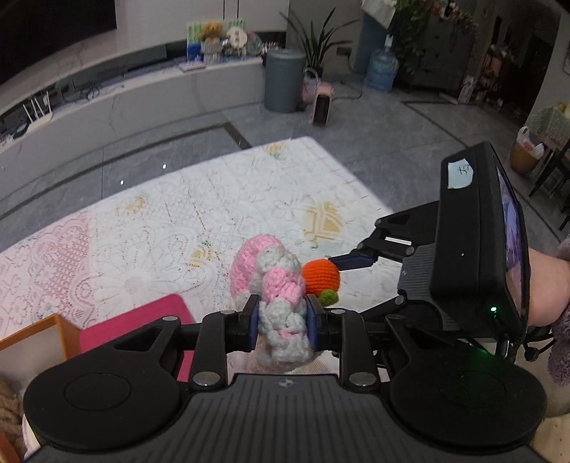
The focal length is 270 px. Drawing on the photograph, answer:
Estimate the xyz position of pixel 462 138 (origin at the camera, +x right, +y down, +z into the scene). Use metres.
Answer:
(1.514, -0.860, 1.807)

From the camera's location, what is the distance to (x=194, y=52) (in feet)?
4.560

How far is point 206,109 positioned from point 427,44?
2.235 metres

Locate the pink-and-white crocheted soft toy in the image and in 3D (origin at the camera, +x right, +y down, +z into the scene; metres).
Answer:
(274, 285), at (-0.006, 0.023, 0.131)

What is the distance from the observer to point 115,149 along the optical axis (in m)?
1.301

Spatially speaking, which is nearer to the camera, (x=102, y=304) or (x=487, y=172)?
(x=487, y=172)

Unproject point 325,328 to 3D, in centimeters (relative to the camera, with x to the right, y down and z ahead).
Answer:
(1.5, 3.5, 10.0)

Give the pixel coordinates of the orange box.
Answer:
(32, 342)

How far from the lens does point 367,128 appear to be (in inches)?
63.26

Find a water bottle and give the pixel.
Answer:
(381,69)

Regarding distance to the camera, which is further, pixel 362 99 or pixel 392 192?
pixel 362 99

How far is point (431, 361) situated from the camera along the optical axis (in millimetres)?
62

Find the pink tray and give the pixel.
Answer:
(143, 321)

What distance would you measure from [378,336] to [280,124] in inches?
63.23

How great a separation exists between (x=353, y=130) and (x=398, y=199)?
0.639 metres

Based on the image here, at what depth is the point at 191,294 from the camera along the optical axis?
0.362m

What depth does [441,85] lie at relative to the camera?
241.0 centimetres

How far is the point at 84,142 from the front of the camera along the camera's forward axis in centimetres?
121.2

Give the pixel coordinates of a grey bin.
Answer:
(285, 80)

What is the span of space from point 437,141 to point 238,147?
1.428 metres

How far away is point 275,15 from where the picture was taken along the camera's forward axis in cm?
144.9

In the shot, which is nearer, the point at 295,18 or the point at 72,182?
the point at 72,182

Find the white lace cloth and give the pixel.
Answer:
[150, 228]
